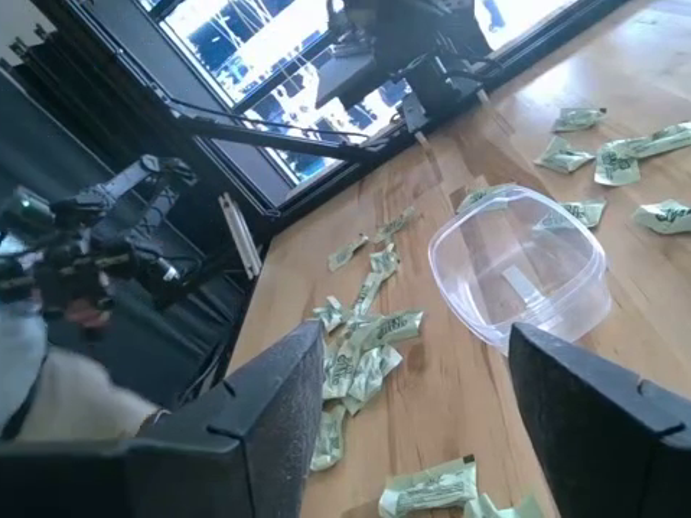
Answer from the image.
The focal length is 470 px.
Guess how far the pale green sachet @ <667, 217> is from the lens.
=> About 12.1 inches
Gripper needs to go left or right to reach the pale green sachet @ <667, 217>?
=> Right
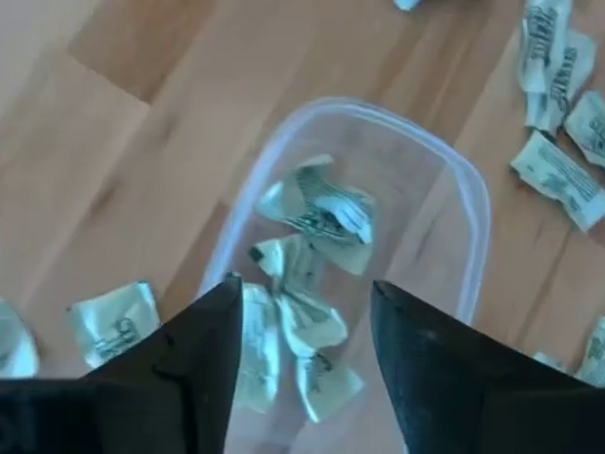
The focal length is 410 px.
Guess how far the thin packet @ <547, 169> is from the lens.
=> About 8.5 inches
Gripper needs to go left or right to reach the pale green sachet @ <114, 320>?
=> Left
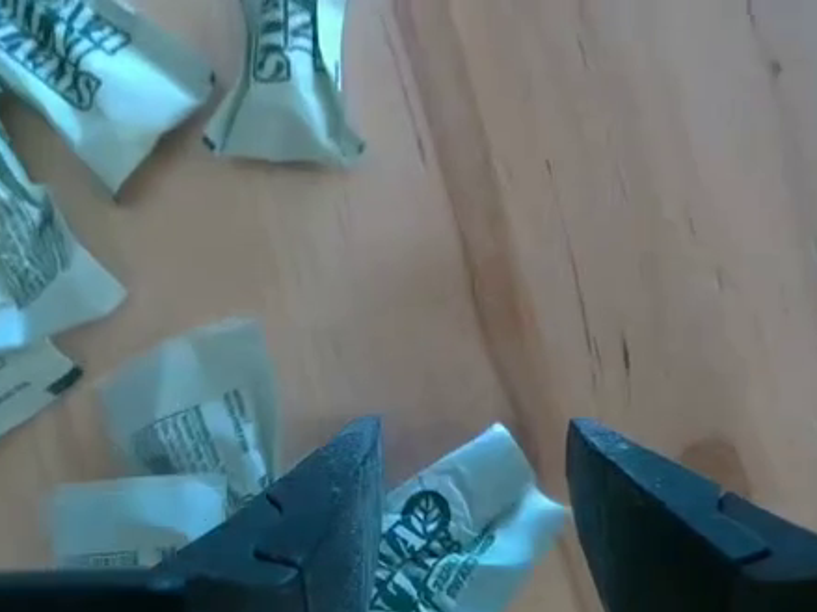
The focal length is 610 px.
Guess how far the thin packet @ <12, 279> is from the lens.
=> About 4.0 inches
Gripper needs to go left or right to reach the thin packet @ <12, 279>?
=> Left
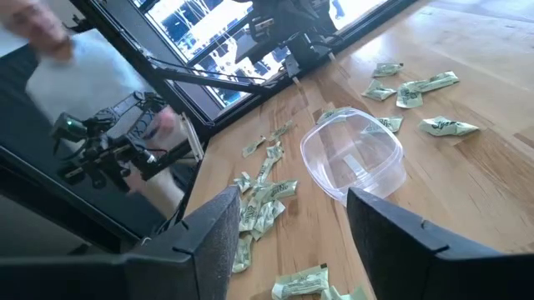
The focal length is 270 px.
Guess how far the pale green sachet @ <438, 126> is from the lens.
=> About 12.1 inches
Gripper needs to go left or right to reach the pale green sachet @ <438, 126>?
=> Right
